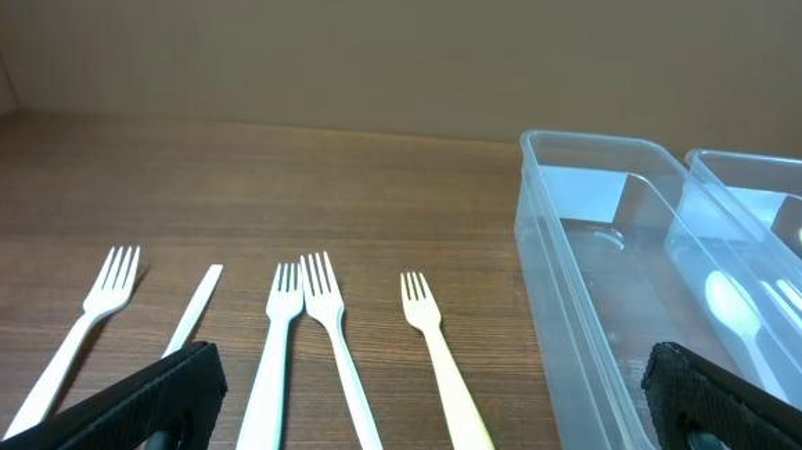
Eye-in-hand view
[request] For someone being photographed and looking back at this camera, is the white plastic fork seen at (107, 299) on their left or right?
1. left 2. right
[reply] 2
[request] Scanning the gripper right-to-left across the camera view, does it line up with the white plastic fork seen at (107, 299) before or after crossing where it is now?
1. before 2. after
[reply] 2
